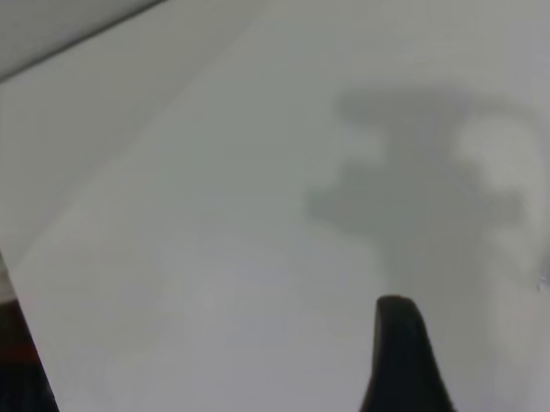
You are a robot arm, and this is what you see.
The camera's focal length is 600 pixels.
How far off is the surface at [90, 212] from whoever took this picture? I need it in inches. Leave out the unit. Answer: 22.1
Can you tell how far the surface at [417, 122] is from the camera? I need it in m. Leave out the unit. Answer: 0.478
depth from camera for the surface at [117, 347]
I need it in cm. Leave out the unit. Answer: 56.1
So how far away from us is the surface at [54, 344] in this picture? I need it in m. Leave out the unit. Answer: 0.578
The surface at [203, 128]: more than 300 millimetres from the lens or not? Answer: Yes
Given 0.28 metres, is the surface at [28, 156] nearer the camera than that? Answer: No
